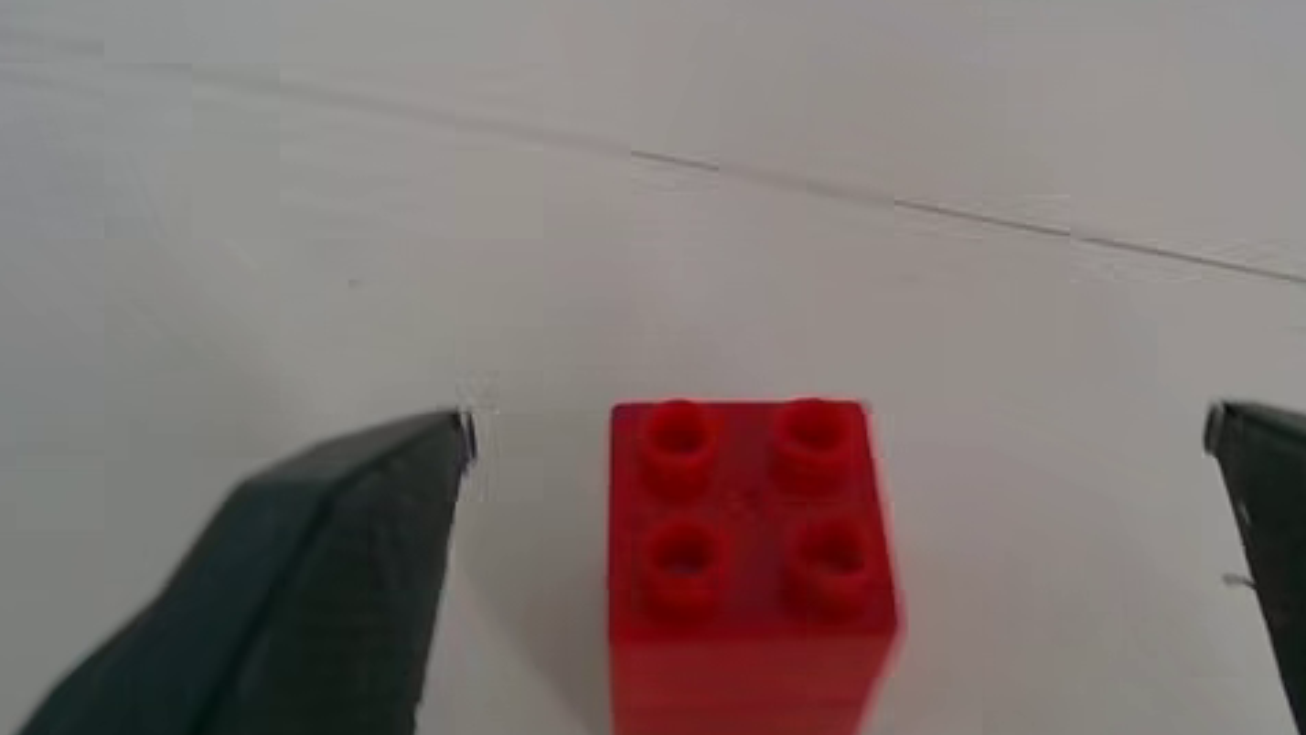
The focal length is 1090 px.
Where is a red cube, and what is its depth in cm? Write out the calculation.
Pixel: (747, 577)
Edges: (607, 581), (895, 581)
Size in pixels = 895 − 607 = 288 px
True size ≈ 3.4 cm
Depth = focal length × true size ÷ size in pixels = 1090 × 3.4 ÷ 288 = 12.9 cm
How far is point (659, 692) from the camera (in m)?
0.130
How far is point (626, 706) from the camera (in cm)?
13.1
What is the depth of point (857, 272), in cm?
21.1
